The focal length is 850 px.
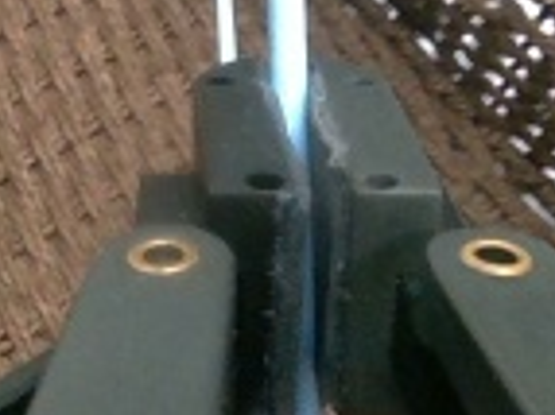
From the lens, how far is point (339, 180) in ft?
0.29

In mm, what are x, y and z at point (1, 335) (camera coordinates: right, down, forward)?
(-79, 37, 236)

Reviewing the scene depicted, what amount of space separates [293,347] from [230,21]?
0.753 ft

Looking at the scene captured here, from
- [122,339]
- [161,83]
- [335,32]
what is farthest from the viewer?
[335,32]

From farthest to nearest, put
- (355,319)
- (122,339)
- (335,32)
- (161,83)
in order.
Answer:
1. (335,32)
2. (161,83)
3. (355,319)
4. (122,339)

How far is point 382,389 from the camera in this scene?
0.297ft

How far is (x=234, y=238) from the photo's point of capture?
0.287ft

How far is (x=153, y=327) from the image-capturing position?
70 millimetres

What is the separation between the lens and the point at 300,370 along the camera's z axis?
0.10 m

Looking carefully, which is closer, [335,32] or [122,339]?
[122,339]

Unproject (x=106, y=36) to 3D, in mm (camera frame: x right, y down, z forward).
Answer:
(-61, -61, 298)

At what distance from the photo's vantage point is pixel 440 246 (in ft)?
0.27

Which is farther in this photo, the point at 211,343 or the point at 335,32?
the point at 335,32

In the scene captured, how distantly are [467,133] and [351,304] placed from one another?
21.6cm

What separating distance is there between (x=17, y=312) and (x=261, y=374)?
16.8cm

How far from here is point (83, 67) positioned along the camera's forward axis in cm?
28.9

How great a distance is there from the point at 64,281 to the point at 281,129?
0.534ft

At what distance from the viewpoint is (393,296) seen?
0.290 ft

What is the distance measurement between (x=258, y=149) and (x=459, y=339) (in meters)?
0.03

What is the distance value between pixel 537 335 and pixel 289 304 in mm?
28

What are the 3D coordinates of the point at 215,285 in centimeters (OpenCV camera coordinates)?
(-0.6, 0.7, 7.6)

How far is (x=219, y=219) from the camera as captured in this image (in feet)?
0.28
